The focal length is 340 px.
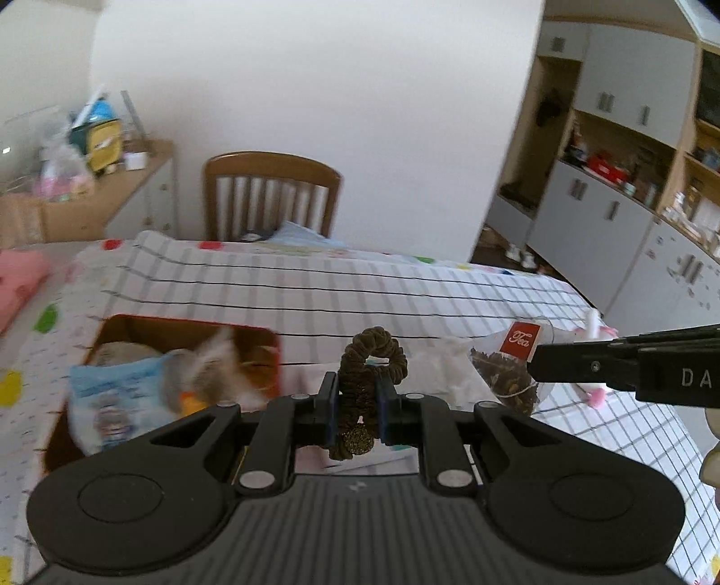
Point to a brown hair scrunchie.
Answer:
[372,360]

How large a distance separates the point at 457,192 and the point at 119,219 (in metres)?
1.217

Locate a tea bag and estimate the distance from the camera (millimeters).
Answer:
[506, 376], 173 millimeters

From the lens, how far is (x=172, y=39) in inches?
28.00

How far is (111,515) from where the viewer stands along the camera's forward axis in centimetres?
3.9

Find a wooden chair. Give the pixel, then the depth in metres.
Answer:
(270,199), 1.104 metres

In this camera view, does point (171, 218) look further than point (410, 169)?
No

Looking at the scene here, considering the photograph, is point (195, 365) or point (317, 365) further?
point (317, 365)

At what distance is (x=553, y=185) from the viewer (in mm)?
2239

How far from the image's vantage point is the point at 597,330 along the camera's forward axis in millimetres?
385

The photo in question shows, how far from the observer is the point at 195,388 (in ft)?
0.846

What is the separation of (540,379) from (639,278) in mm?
2206

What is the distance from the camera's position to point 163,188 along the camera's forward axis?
87.7cm

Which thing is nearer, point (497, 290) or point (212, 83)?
point (497, 290)

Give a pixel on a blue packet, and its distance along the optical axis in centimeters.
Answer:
(113, 401), 20.5 centimeters

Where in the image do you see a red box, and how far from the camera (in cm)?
(270, 335), 30.8 cm

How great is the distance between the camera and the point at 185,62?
77.9cm

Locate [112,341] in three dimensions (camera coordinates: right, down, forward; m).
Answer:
(-0.240, 0.041, 0.268)

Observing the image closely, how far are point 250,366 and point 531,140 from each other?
10.847 feet

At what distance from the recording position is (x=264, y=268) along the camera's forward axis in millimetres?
499

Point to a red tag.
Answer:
(521, 339)

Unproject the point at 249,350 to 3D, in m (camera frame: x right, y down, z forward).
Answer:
(-0.105, 0.050, 0.318)

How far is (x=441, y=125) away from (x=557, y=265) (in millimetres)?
1747
